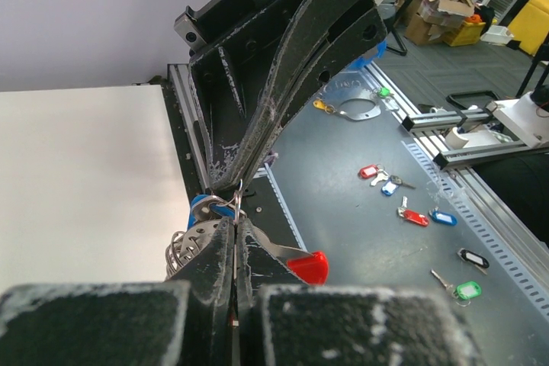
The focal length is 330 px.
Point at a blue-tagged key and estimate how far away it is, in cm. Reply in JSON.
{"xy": [443, 217], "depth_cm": 60.4}
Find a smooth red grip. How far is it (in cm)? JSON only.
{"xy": [310, 267], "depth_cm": 19.0}
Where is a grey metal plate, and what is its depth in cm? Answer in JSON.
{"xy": [382, 251], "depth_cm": 54.3}
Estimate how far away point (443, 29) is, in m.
2.95
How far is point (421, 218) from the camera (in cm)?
59.5
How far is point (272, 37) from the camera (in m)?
0.17
